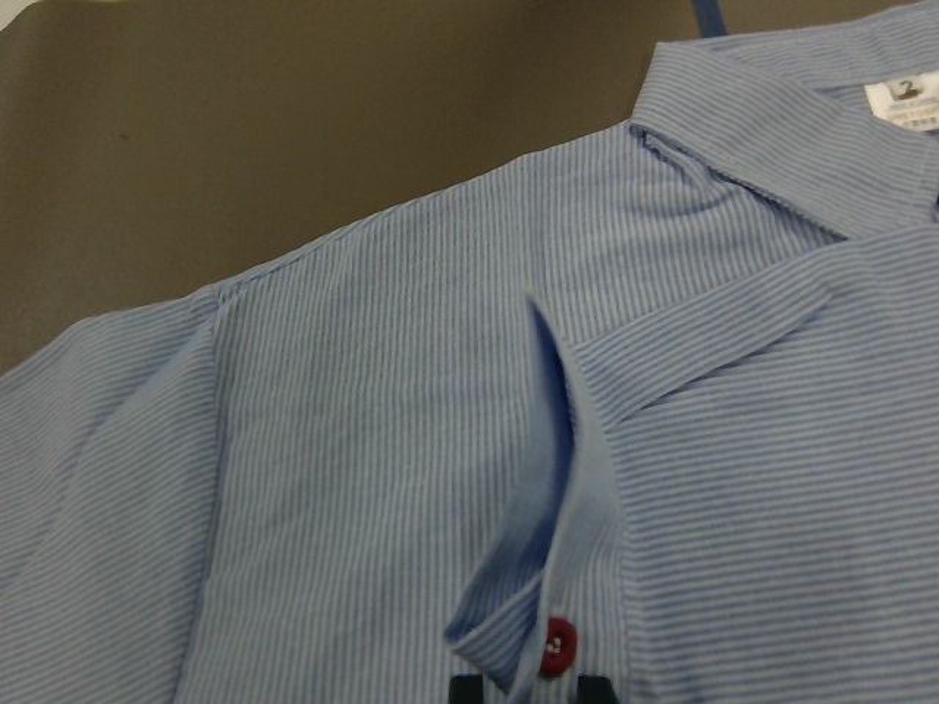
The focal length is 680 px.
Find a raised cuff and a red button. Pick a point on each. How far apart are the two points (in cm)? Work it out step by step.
Raised cuff: at (574, 484), depth: about 18.2 cm
Red button: at (558, 643), depth: about 17.5 cm
Gap in the image plane: about 4.0 cm
Depth gap = 18.2 - 17.5 = 0.7 cm
Distance = sqrt(gap in the image plane^2 + depth gap^2) = sqrt(4.0^2 + 0.7^2) = 4.1 cm
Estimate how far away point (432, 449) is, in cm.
21.6
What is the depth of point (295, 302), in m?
0.256
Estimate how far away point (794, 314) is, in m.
0.207
